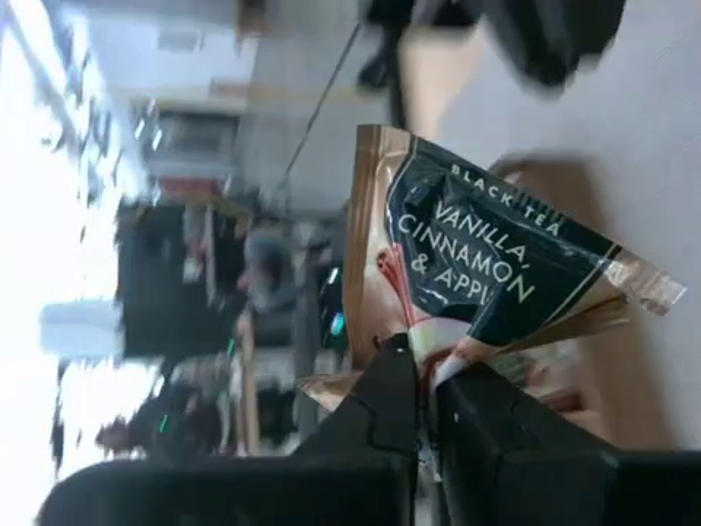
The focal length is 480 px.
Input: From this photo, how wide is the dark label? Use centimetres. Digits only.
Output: 3.0
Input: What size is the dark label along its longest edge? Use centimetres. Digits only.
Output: 4.5
